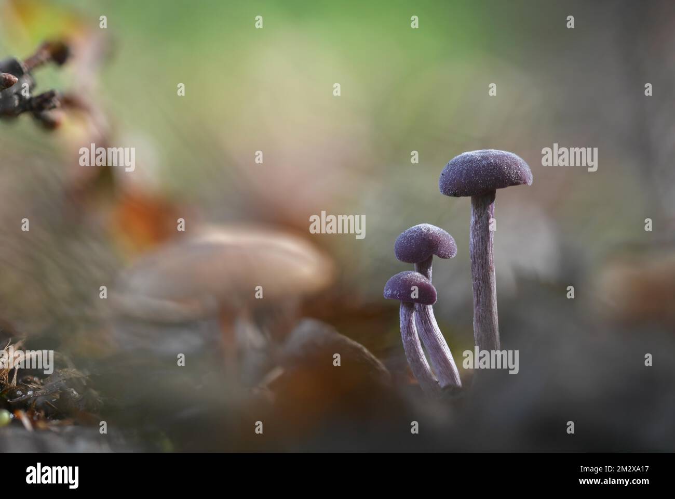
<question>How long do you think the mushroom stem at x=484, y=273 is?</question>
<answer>4.6 centimeters</answer>
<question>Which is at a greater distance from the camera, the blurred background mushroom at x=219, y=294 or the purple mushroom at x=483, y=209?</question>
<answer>the blurred background mushroom</answer>
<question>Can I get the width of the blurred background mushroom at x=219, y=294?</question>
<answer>6.9 centimeters</answer>
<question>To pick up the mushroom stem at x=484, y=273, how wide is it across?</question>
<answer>0.6 centimeters</answer>
